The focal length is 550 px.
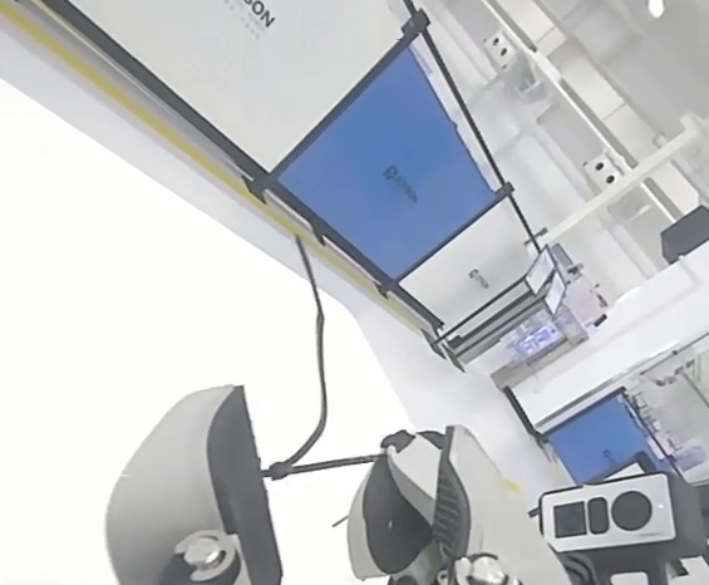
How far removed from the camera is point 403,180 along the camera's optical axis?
250.3 cm

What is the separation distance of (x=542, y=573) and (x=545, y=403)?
3426 mm

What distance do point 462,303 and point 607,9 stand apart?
3.486 metres

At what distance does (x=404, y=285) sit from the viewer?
115.20 inches

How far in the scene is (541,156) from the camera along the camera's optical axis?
4.965 meters

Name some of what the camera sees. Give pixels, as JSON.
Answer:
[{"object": "zip tie", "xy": [316, 340]}]

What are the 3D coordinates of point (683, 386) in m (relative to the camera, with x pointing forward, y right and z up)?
(3.940, 2.332, -0.705)

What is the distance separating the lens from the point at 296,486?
1.315 feet

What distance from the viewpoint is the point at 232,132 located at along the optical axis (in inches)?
84.67

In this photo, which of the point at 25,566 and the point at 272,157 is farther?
the point at 272,157

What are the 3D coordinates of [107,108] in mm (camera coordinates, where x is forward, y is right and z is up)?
(1815, -738, 510)

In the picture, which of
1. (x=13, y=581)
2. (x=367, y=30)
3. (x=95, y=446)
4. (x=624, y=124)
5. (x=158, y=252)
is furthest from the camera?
(x=624, y=124)

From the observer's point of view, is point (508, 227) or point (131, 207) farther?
point (508, 227)

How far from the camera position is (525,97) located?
17.316 feet

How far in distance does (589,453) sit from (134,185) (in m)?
3.258

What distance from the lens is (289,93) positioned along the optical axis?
2.136 meters

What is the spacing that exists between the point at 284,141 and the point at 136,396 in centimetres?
199.7

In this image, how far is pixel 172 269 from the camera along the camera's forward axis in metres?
0.461
